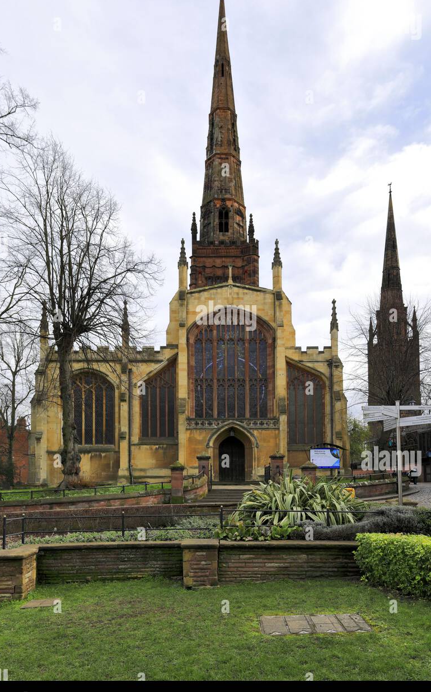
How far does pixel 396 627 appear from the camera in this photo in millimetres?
7039

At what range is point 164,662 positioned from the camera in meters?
6.12

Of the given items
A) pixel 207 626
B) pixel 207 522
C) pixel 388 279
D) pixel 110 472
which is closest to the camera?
pixel 207 626

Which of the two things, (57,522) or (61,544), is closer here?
(61,544)

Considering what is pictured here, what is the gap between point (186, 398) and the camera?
117ft

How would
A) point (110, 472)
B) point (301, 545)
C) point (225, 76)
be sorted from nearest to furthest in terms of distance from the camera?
point (301, 545), point (110, 472), point (225, 76)

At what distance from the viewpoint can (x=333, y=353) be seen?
37.0 metres

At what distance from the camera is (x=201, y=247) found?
53.1 m

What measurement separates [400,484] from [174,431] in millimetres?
23557

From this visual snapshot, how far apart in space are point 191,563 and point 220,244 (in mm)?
45124

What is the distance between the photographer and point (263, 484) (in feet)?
44.2

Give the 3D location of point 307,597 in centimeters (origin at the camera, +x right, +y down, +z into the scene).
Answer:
(137, 376, 863)

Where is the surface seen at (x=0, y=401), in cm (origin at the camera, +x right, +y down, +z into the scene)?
(-1615, 414, 4371)

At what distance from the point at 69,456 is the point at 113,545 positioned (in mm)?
14389

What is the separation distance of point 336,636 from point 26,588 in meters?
5.28

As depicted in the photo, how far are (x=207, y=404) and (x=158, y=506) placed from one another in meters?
16.2

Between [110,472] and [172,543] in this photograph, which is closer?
[172,543]

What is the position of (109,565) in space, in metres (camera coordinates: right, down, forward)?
(-1.89, 3.91, 10.38)

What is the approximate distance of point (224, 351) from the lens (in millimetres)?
37342

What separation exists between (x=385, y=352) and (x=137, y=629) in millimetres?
30383

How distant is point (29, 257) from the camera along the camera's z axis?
77.6 ft

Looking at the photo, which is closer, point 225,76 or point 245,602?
point 245,602

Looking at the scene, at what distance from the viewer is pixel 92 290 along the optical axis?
24209mm
